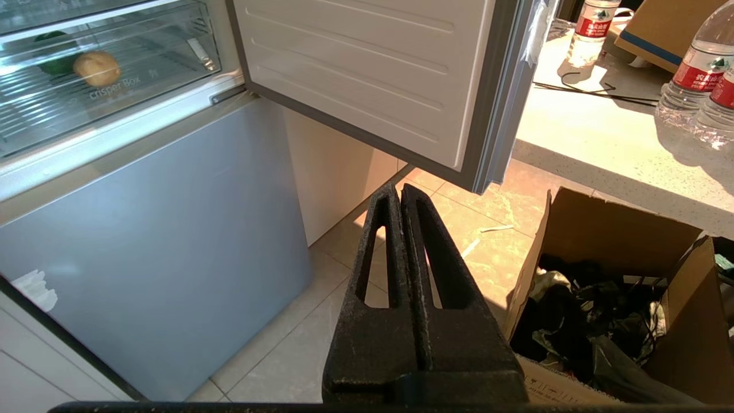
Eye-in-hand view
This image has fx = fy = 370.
Estimate depth: the green bell pepper at pixel (54, 62). (in inches) 23.3
Estimate depth: the floor tiles at pixel (287, 350). (in inches) 48.4
Estimate depth: the point at (150, 84). (in inches) 28.4
Estimate depth: the point at (282, 182). (in inches) 40.1
Estimate depth: the point at (592, 312). (in inches) 47.5
Estimate depth: the point at (69, 260). (in inches) 25.9
